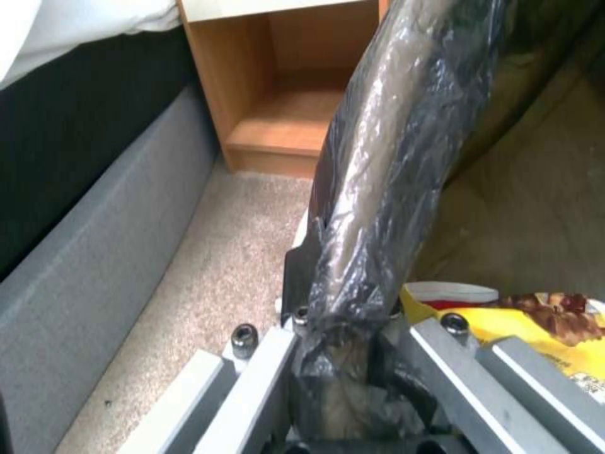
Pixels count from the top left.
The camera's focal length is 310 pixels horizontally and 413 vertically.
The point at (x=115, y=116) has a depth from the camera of 0.53 m.
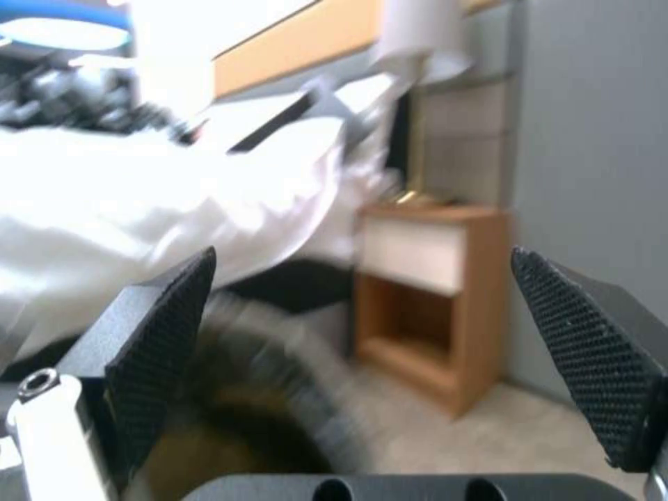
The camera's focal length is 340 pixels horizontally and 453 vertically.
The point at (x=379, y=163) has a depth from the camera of 1.31 m.
